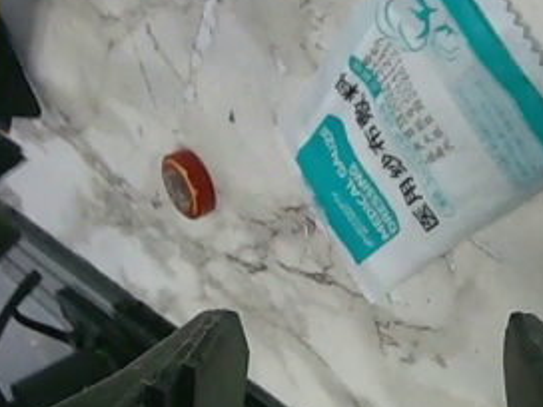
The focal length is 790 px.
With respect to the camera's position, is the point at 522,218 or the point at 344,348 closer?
the point at 522,218

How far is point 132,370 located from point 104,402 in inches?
0.56

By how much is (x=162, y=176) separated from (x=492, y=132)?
172 mm

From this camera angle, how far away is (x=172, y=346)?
0.13m

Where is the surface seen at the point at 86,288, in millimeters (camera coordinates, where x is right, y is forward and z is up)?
(-112, 507, -53)

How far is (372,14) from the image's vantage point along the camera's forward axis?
0.581ft

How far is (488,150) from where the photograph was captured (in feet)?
0.53

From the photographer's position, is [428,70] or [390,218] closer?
[428,70]

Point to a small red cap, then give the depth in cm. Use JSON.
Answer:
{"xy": [186, 184], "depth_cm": 29.3}

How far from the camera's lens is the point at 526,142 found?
0.497 feet

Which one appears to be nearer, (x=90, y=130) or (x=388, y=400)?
(x=388, y=400)

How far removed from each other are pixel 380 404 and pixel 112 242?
0.22 metres

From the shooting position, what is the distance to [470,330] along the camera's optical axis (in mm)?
194

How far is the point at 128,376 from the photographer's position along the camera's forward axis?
114mm

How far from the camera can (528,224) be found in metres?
0.16

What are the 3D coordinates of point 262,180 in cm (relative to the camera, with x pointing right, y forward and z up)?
(-0.2, 25.7, 0.7)

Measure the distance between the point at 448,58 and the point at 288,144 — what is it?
0.08 m

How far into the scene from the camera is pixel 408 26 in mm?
169
